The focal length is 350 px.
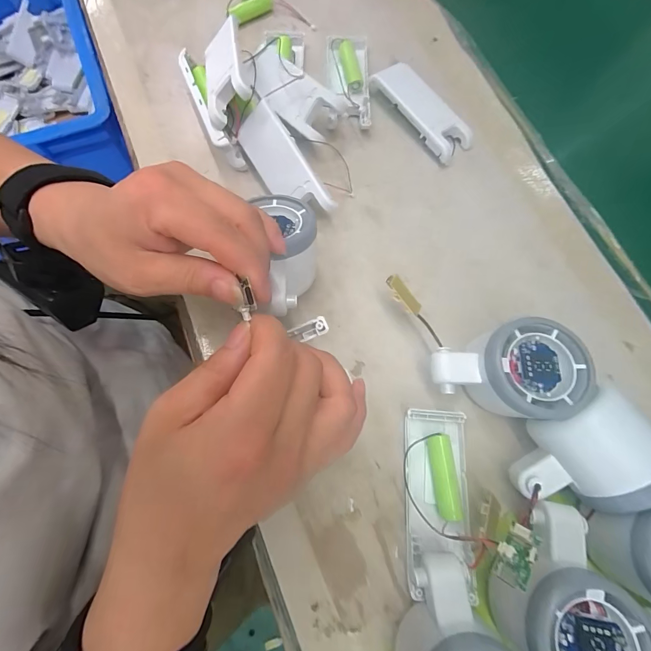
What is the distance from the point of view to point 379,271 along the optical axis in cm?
27.6

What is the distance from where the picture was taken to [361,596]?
230 mm

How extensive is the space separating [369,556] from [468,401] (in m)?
0.119

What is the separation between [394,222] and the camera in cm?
28.7

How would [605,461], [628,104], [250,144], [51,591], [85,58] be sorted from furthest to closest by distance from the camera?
[628,104]
[85,58]
[250,144]
[605,461]
[51,591]

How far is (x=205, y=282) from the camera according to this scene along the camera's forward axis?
15.7 cm

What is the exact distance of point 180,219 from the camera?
0.140 m

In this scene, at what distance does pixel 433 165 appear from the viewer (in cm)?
29.7

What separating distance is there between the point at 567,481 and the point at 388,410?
0.107 m

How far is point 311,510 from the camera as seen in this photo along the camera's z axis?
0.765 ft

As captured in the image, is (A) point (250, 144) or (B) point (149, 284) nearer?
(B) point (149, 284)

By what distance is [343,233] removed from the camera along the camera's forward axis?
27.9cm

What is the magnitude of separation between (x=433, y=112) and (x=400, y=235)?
11.0 cm

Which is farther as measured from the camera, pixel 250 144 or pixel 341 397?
pixel 250 144

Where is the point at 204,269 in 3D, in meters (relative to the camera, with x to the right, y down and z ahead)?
(-0.058, -0.027, 0.158)

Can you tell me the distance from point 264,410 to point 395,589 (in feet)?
0.578

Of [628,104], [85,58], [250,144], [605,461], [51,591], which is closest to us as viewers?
[51,591]

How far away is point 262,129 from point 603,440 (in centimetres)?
29.7

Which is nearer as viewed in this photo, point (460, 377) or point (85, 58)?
point (460, 377)

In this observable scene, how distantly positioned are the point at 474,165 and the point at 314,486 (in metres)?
0.291

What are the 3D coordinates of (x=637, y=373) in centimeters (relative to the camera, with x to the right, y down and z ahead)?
(22.6, 3.2, 27.4)

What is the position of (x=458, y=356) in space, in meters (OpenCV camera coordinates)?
(0.084, 0.018, 0.232)

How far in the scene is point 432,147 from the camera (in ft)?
0.960
